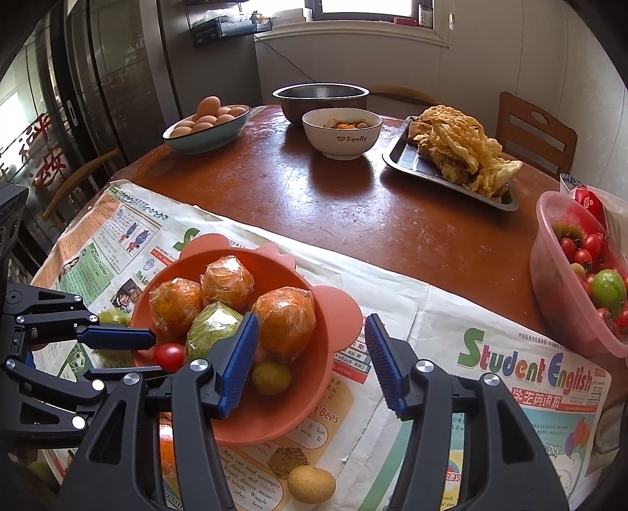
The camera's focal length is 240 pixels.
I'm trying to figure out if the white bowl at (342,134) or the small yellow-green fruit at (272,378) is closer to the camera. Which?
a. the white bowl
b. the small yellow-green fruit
b
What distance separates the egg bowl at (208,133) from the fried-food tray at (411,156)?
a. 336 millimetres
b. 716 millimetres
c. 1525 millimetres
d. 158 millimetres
a
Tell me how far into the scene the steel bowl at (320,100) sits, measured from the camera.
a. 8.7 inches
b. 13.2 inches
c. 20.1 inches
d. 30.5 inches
b
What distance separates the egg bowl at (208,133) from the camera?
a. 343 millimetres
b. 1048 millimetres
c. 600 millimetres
a
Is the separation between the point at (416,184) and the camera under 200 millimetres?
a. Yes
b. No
b
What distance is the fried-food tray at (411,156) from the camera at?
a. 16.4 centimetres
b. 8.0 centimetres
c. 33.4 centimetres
c
